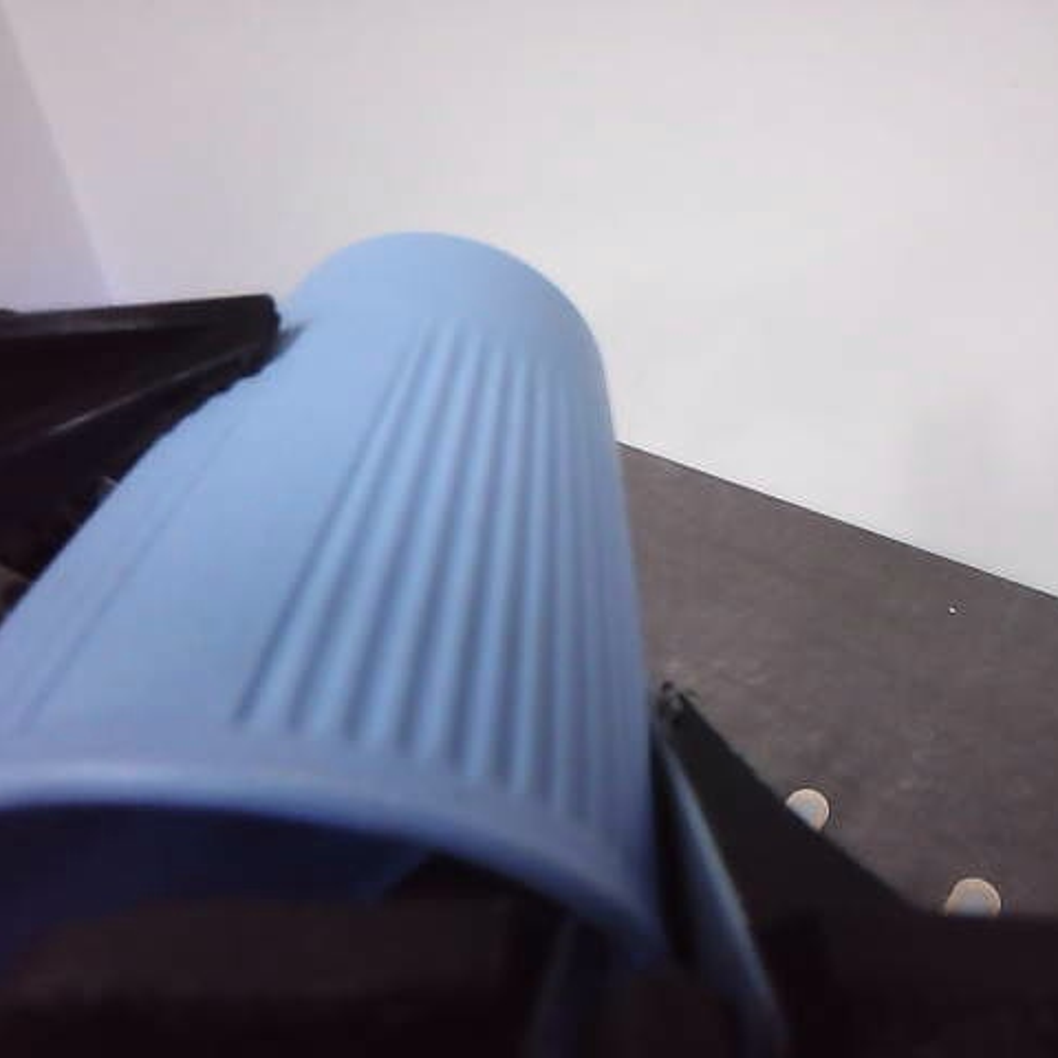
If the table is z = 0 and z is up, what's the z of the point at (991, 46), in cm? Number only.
36.6

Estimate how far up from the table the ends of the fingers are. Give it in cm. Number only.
40.8

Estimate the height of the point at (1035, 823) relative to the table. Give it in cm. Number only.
0.0

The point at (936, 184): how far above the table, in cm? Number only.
28.2

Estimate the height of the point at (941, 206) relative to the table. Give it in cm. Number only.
26.9

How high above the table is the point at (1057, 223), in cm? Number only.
27.1

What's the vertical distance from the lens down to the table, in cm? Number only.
51.0

